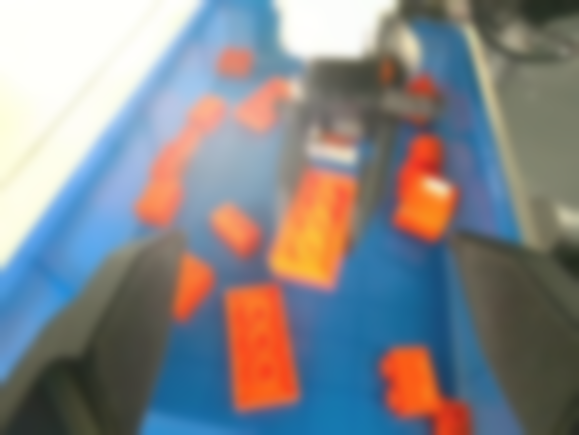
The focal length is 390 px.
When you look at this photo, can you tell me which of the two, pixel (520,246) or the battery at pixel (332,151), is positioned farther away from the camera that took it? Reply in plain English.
the battery at pixel (332,151)
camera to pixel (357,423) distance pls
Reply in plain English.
Pixel (357,423) sits about 18.8 centimeters away.
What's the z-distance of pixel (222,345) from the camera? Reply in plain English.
About 20.6 centimeters.
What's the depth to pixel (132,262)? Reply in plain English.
7.2 centimeters, roughly.
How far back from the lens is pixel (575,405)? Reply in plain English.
I'd estimate 6.2 centimeters.
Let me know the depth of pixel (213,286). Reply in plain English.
Somewhere near 22.6 centimeters.
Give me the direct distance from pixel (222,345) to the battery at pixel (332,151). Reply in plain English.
Roughly 15.4 centimeters.
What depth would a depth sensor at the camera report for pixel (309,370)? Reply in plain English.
That's 20.1 centimeters.
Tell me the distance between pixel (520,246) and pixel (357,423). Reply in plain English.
Close to 14.5 centimeters.
